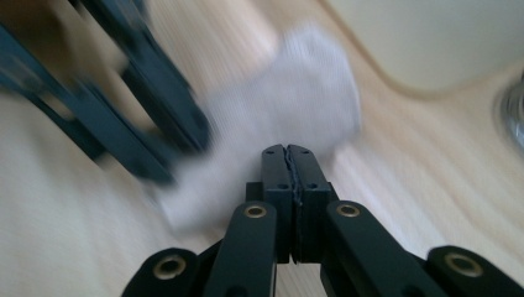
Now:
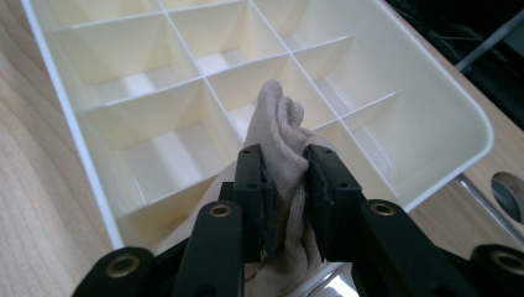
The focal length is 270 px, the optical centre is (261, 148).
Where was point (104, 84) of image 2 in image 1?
out of view
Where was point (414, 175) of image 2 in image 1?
out of view
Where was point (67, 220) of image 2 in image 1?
[275, 26]
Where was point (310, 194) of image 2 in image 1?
on the gripper
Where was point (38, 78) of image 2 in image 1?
out of view
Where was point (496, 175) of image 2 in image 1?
out of view
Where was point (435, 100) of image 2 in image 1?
out of view
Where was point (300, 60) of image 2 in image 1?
out of view
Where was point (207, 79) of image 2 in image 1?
out of view
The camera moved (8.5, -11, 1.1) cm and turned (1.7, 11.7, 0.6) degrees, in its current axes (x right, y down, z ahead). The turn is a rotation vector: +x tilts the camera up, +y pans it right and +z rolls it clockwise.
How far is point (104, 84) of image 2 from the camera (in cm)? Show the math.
In image 1: out of view, so can't triangulate
Estimated depth: about 19.1 cm
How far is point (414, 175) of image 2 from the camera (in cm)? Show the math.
In image 1: out of view, so can't triangulate
Estimated depth: about 19.2 cm
